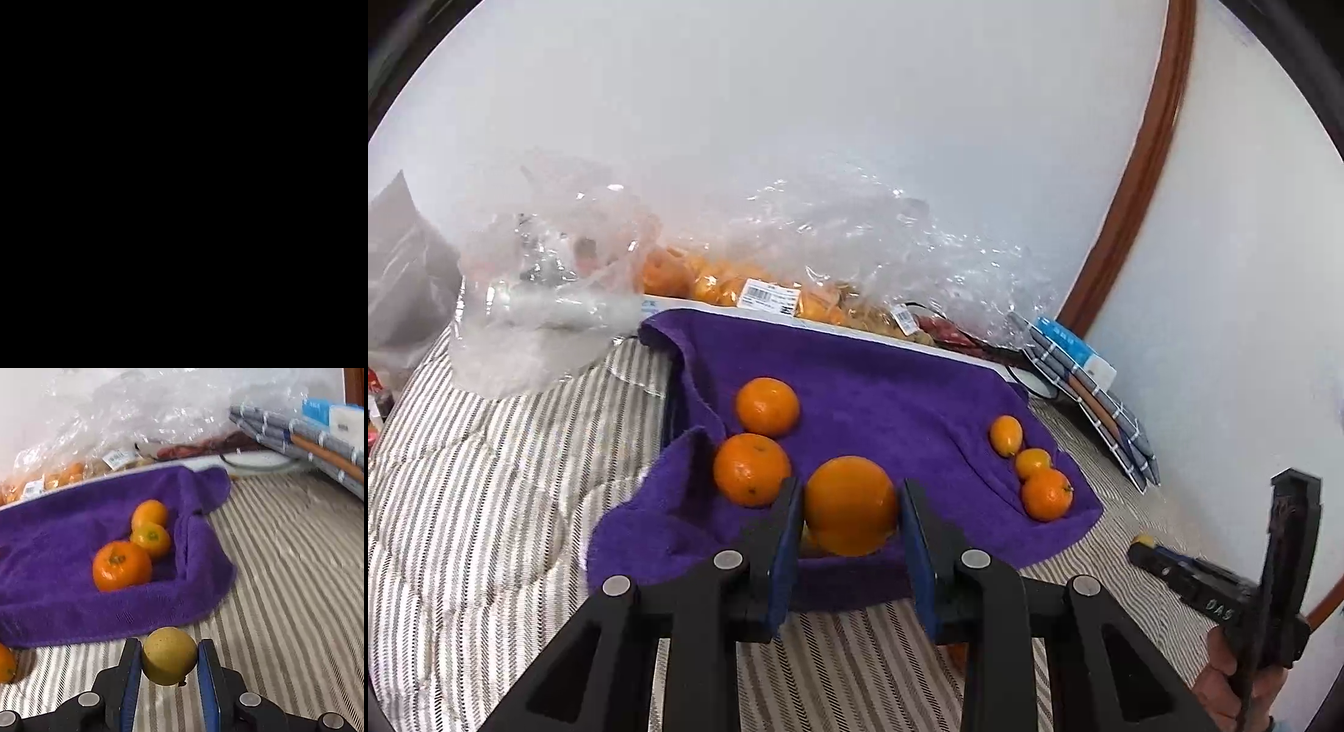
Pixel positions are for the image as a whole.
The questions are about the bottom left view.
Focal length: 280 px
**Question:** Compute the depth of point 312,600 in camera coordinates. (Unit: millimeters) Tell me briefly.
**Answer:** Measured from the camera, point 312,600 is 182 millimeters away.

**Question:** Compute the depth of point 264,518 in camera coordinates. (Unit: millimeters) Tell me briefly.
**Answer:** Measured from the camera, point 264,518 is 273 millimeters away.

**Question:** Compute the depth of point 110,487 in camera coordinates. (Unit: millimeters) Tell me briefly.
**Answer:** Measured from the camera, point 110,487 is 331 millimeters away.

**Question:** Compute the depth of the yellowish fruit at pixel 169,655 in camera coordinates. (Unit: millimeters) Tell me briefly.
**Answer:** Measured from the camera, the yellowish fruit at pixel 169,655 is 105 millimeters away.

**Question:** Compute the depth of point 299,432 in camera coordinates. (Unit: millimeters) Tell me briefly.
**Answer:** Measured from the camera, point 299,432 is 280 millimeters away.

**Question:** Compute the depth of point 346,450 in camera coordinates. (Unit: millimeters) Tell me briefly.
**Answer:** Measured from the camera, point 346,450 is 237 millimeters away.

